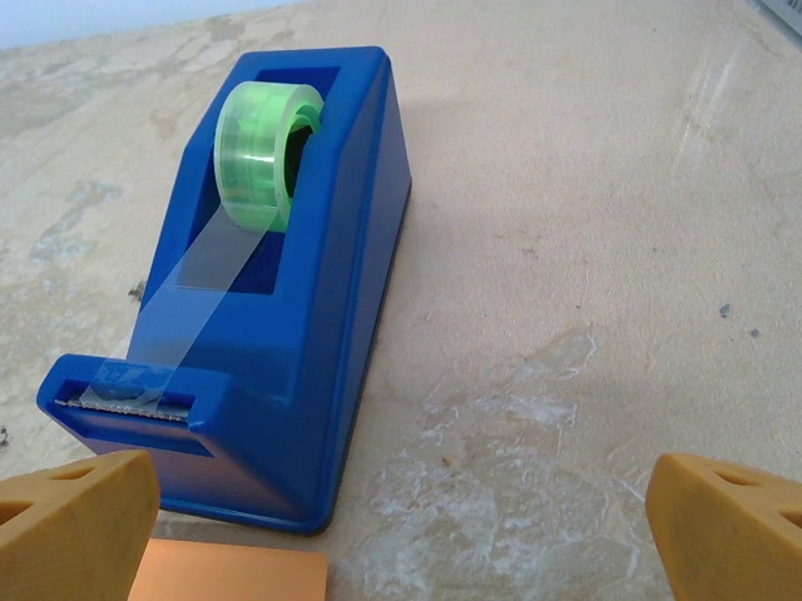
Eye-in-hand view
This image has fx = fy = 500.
Input: The translucent green tape roll located at x=266, y=132 stays where it is. Does the glossy blue wedge-shaped dispenser located at x=270, y=288 need to move up or down in the image to get there?
Output: up
Input: Going sideways, which direction moves the gripper away from the translucent green tape roll located at x=266, y=132: right or left?
Output: right
Input: Hey, can you tell whether the glossy blue wedge-shaped dispenser located at x=270, y=288 is left or right of the gripper in this picture?
Output: left
